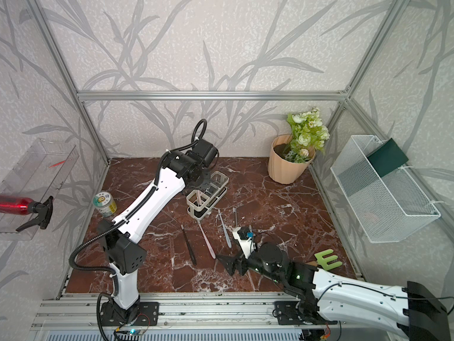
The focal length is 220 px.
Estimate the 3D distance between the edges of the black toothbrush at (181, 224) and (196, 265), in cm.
18.0
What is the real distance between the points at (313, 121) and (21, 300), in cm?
125.2
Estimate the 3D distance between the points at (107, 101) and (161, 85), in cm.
26.8
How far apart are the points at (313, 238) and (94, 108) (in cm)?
114.5
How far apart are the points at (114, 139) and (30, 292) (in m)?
0.74
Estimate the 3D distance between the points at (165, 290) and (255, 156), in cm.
83.9
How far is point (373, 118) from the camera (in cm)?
84.9
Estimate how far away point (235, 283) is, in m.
0.82
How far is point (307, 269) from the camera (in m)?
0.59
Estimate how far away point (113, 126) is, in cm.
110.0
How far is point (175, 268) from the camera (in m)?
0.85
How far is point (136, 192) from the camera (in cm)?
109.1
